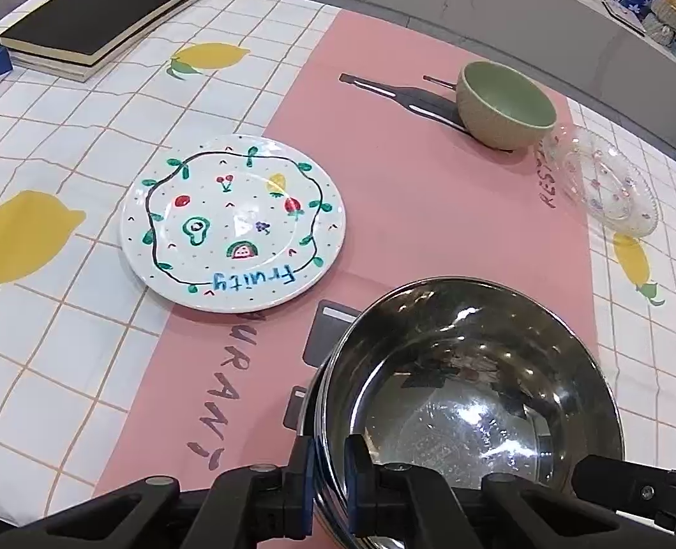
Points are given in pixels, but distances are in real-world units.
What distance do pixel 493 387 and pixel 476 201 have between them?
0.211 metres

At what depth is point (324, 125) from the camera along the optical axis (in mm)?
385

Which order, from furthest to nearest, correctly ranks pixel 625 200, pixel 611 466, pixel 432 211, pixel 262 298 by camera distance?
pixel 625 200, pixel 432 211, pixel 262 298, pixel 611 466

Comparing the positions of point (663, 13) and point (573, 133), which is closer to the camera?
point (573, 133)

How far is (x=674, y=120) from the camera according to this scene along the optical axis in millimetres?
1324

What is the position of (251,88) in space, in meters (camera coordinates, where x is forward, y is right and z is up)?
(0.396, -0.075, 0.166)

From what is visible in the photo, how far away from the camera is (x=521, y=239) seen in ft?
1.196

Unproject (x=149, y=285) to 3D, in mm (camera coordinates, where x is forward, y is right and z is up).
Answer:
(265, -111, -5)

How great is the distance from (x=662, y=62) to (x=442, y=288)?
1603mm

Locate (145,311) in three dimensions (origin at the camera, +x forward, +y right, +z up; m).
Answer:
(0.268, -0.115, -0.020)

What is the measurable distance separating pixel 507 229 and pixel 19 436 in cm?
37.1

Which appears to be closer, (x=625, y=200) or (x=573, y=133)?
(x=625, y=200)

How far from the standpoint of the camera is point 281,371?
10.48 inches

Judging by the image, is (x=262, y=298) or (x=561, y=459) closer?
(x=561, y=459)

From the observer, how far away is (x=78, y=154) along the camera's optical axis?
12.66 inches

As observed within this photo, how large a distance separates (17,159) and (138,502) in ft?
1.127

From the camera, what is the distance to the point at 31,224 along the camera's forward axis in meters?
0.282

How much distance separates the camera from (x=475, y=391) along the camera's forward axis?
0.199 meters

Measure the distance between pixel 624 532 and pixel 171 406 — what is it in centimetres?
23.0

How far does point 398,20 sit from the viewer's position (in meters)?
1.347

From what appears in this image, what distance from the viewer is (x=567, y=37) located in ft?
4.163

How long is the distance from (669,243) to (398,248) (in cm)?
32.8

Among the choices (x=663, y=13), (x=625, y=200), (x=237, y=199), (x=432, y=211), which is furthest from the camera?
(x=663, y=13)
